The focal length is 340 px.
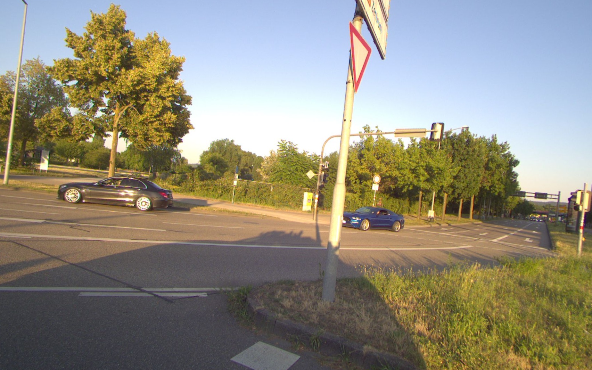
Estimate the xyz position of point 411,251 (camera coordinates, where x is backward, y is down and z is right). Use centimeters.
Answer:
(-1226, 229, 416)

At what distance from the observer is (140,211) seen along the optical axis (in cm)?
1549

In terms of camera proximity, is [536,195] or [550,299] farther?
[536,195]

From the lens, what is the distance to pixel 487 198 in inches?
2881

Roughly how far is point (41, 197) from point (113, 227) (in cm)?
911

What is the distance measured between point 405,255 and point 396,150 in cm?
2212

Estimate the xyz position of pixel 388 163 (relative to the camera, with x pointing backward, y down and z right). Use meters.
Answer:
(-33.68, -2.02, 9.10)

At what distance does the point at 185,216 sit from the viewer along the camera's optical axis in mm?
15582

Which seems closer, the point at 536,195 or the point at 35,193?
the point at 35,193

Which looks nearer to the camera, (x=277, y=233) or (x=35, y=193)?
(x=277, y=233)

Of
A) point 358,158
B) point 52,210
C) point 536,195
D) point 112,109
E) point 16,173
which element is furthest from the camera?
point 536,195

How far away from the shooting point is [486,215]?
73042 mm

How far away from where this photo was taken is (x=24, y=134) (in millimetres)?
26538

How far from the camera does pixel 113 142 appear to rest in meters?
20.1

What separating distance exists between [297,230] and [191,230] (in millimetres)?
5454

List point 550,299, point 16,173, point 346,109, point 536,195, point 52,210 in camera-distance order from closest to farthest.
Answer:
point 346,109 < point 550,299 < point 52,210 < point 16,173 < point 536,195

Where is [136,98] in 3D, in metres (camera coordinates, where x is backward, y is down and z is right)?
(-18.50, -4.48, -8.55)

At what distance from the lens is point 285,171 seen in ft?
103

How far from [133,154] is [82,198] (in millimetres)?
35612

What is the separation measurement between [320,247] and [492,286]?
536 centimetres

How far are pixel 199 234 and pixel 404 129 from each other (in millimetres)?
13579

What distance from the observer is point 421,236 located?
19.4 metres

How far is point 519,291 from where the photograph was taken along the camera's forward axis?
6121 millimetres
